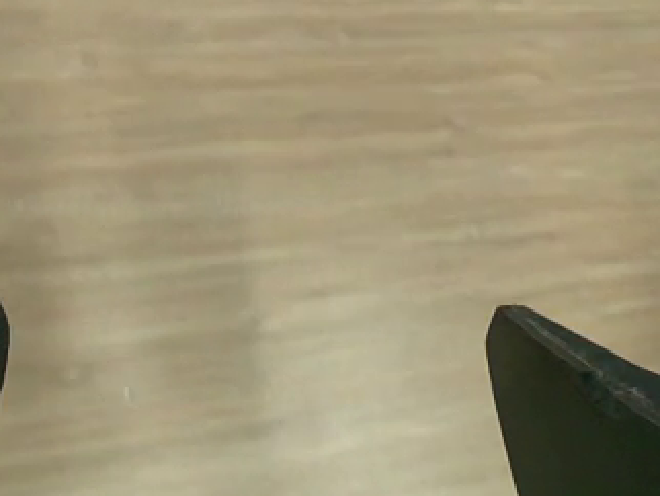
- does the camera sit more than 40 cm from the point at column 187, row 312
True or false?
- false
- Distance, the point at column 574, row 103 to the point at column 511, row 199? Round it.
- My estimate is 6 cm.
- Estimate the distance between the camera and the point at column 39, row 140. Round it.
- 28 cm or so.
- How far back from the lens is the point at column 574, row 103? Round it.
- The depth is 36 cm.
- Quick check: how far is the point at column 152, row 347 from the point at column 464, row 257? Round it.
- 13 cm or so.
